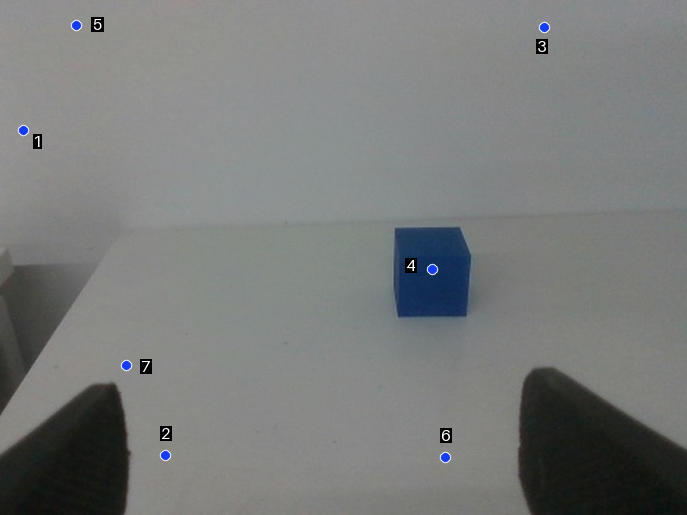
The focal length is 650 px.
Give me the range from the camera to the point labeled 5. 562 millimetres
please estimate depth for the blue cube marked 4 468 millimetres
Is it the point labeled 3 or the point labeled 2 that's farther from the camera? the point labeled 3
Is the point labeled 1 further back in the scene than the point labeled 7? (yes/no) yes
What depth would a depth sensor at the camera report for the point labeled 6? 357 millimetres
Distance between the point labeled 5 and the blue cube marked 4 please 378 millimetres
